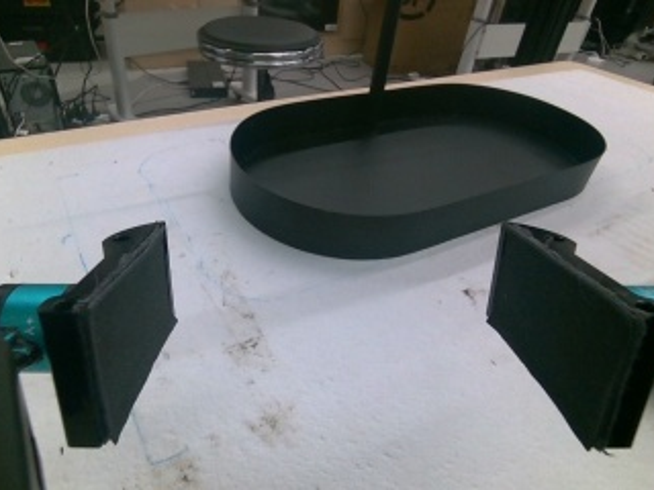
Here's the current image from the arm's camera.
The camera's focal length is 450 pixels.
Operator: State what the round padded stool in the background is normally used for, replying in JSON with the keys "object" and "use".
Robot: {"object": "stool", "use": "sitting on"}
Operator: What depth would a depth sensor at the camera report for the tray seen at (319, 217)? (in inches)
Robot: 9.2 inches
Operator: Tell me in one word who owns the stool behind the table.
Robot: Unknown
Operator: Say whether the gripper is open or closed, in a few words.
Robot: The gripper is open.
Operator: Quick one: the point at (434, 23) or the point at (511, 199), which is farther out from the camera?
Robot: The point at (434, 23)
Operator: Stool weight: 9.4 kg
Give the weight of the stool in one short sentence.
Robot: The stool weighs 9.4 kg.
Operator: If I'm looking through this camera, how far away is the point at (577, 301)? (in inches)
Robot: 3.1 inches
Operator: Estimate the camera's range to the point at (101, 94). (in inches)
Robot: 70.0 inches
